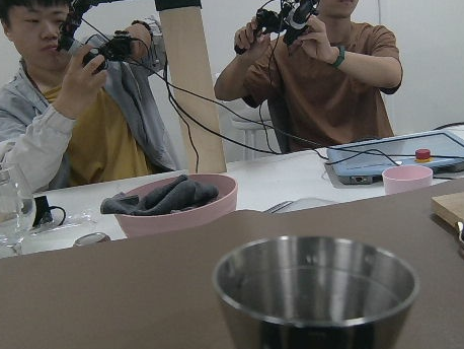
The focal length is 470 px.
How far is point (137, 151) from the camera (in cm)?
135.1
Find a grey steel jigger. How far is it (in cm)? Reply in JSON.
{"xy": [286, 330], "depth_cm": 16.3}
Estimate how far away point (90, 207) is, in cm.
102.0
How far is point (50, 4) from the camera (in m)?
1.12
